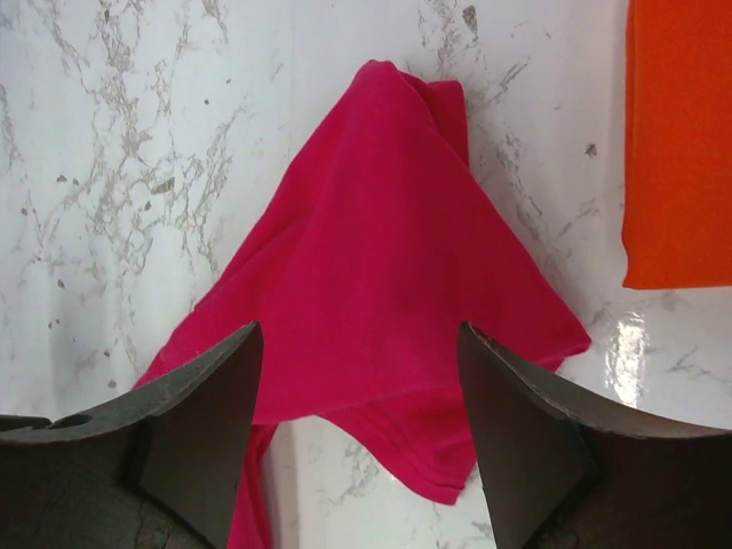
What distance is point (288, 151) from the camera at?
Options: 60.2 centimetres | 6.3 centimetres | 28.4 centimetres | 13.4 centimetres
28.4 centimetres
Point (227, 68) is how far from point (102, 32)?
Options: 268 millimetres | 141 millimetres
141 millimetres
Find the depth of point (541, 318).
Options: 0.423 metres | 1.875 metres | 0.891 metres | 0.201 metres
0.201 metres
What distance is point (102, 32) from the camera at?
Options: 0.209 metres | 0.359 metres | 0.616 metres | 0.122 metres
0.359 metres
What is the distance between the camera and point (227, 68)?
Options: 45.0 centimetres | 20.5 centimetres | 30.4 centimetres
30.4 centimetres
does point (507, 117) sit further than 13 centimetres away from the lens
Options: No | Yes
Yes
